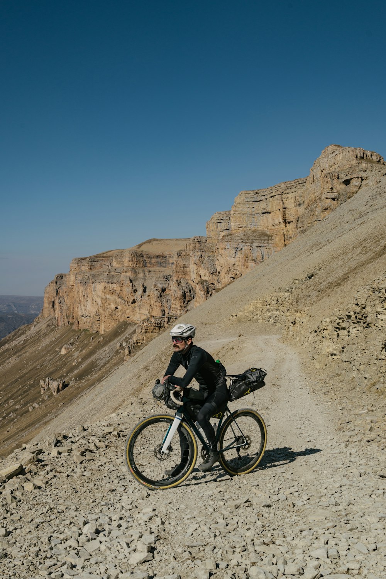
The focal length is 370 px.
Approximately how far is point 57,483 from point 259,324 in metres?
25.2

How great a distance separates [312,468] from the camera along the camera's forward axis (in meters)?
5.60

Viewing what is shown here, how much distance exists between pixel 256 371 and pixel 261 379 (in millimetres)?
154

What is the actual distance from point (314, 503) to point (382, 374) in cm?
578

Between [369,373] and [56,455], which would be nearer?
[56,455]

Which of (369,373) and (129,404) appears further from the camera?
(129,404)

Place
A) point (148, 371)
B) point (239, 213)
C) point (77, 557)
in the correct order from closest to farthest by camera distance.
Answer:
point (77, 557), point (148, 371), point (239, 213)

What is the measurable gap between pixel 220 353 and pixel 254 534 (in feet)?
64.4

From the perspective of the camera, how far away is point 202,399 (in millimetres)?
5395

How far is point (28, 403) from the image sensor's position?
229 ft

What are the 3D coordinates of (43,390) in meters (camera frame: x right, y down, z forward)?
(-28.85, 19.42, 72.12)

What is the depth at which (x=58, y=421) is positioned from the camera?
36.1 meters

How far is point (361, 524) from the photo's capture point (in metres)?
3.95

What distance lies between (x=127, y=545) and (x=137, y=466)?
1604 millimetres

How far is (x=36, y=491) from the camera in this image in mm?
5250

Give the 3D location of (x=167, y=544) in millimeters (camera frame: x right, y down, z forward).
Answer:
(-269, 2675, 3934)

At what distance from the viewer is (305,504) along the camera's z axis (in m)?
4.52

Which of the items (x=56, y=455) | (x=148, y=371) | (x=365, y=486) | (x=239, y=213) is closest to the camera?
(x=365, y=486)

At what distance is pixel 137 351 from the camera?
55969 millimetres

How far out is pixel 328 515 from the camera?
417cm

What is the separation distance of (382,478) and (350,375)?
596 centimetres

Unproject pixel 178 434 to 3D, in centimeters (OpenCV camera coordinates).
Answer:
(-20, 209, 540)

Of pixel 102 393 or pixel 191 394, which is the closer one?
pixel 191 394
